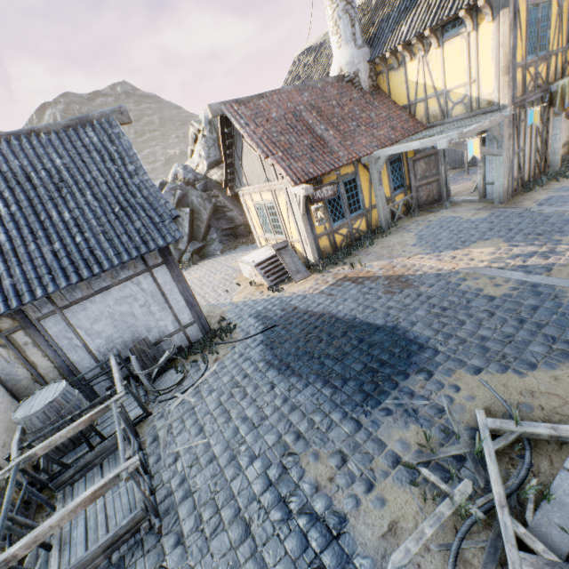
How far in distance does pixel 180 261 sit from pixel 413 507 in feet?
51.0

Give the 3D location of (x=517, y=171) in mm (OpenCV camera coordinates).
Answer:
(8126, -3947, 9906)

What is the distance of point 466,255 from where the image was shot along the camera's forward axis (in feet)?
25.1

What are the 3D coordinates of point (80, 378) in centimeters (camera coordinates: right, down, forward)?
(-470, 216, 655)

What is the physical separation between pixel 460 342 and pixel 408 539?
3.24 meters

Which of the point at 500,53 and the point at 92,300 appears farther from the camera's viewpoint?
the point at 500,53

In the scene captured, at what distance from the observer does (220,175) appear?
15945 millimetres

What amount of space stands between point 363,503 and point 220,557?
5.92ft

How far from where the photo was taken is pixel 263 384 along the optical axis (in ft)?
18.8

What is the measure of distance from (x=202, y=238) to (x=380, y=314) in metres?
12.4

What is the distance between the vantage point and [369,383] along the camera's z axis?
4.93 meters

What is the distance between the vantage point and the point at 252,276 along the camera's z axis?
10844 millimetres

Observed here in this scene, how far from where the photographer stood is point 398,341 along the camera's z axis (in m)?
5.59

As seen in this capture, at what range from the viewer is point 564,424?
11.4 ft

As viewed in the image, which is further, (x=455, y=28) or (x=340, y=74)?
(x=340, y=74)

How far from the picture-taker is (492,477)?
308cm

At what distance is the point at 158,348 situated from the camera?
24.3ft

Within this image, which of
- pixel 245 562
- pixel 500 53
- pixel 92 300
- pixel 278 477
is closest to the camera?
pixel 245 562

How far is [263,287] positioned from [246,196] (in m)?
4.18

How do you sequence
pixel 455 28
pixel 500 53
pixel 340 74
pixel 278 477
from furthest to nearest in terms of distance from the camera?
pixel 340 74 → pixel 455 28 → pixel 500 53 → pixel 278 477

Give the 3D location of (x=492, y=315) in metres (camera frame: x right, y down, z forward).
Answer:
(3.98, 0.59, 5.43)

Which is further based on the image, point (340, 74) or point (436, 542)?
point (340, 74)

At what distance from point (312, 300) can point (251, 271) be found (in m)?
3.37
